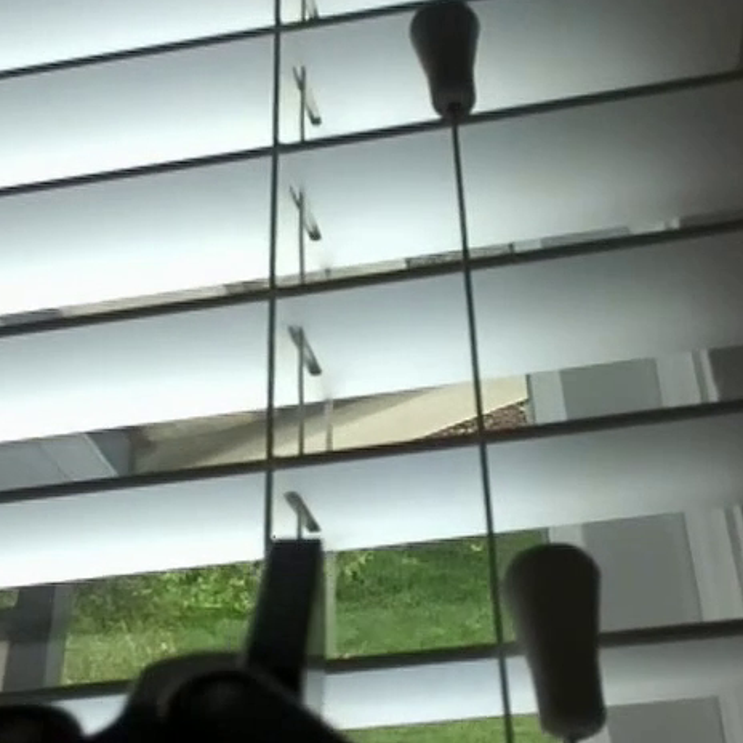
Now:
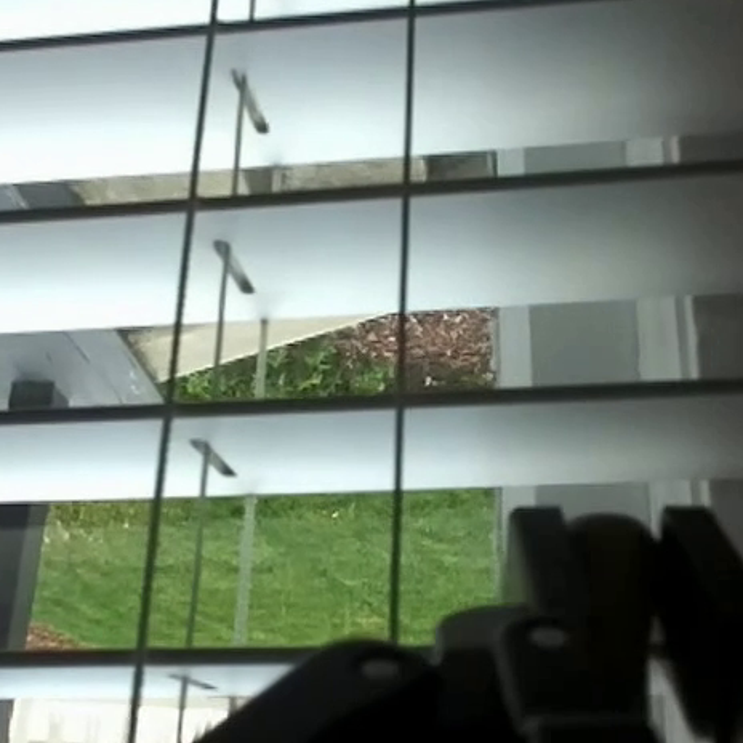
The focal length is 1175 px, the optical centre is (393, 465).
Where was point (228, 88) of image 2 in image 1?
[289, 202]
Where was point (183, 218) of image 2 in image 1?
[266, 305]
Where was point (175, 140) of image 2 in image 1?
[245, 248]
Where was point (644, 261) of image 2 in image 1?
[664, 318]
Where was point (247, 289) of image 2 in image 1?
[315, 370]
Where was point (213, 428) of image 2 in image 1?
[316, 483]
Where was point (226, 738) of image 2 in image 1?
on the gripper
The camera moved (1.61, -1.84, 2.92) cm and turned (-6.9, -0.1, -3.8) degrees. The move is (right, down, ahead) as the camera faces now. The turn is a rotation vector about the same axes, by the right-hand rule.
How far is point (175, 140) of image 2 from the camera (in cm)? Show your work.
Match in image 1: (245, 248)
Lens distortion: small
Without the rotation = (245, 248) rotated by (6.9, 0.1, 3.8) degrees = (263, 88)
Shift in x = 263 - 175 = 88 px
Pixels from centre = 263 - 393 = -130 px
Depth = (focal length * move right - pixels from centre * move ahead) / shift = (1175 * 1.61 - (-130) * 2.92) / 88 = (1891.75 - (-379.6)) / 88 = 2271.35 / 88 = 25.8 cm
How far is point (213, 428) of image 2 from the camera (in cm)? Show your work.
Match in image 1: (316, 483)
Lens distortion: small
Without the rotation = (316, 483) rotated by (6.9, 0.1, 3.8) degrees = (321, 336)
Shift in x = 321 - 213 = 108 px
Pixels from centre = 321 - 393 = -72 px
Depth = (focal length * move right - pixels from centre * move ahead) / shift = (1175 * 1.61 - (-72) * 2.92) / 108 = (1891.75 - (-210.24)) / 108 = 2101.99 / 108 = 19.5 cm
